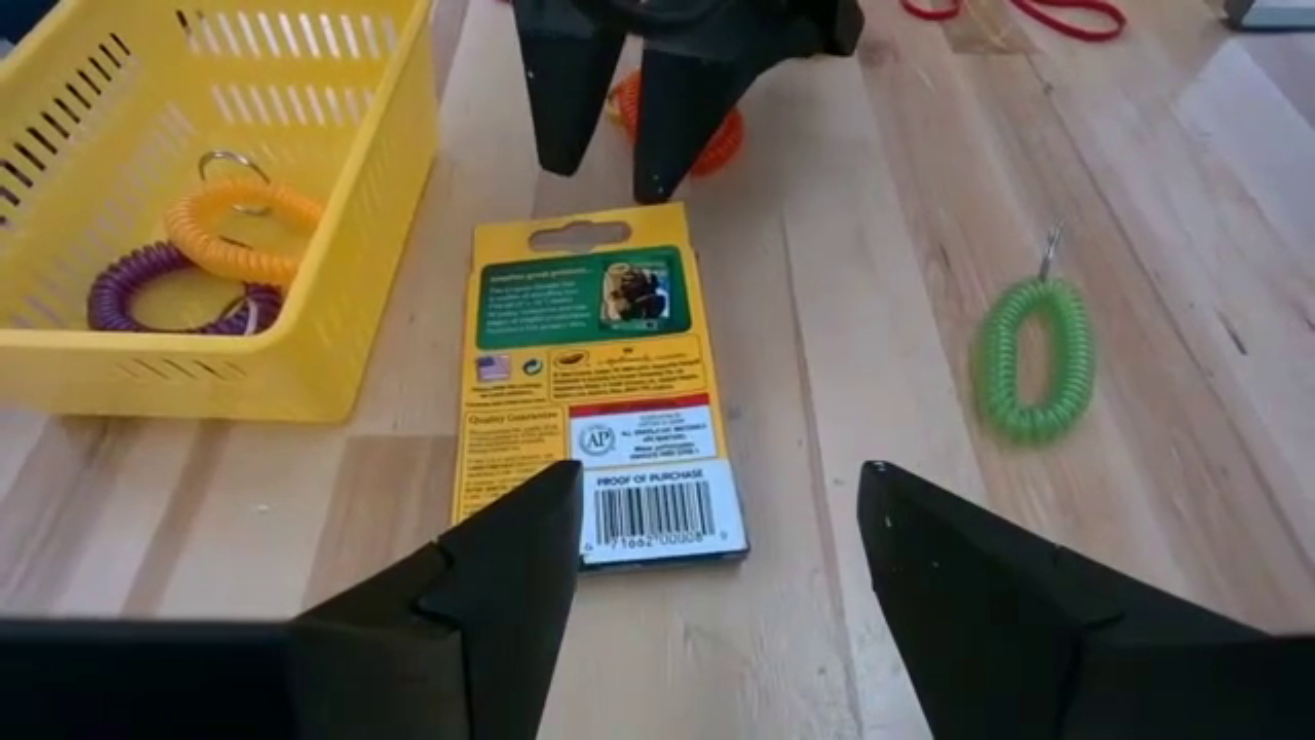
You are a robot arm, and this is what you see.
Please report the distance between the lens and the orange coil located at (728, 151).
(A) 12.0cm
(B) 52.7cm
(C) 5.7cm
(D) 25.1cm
D
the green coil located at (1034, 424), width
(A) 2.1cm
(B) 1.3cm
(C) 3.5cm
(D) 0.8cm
C
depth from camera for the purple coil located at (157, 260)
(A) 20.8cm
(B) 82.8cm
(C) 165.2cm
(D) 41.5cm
A
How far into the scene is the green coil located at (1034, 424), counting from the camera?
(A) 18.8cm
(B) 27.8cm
A
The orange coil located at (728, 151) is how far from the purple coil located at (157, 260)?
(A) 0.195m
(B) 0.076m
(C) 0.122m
A
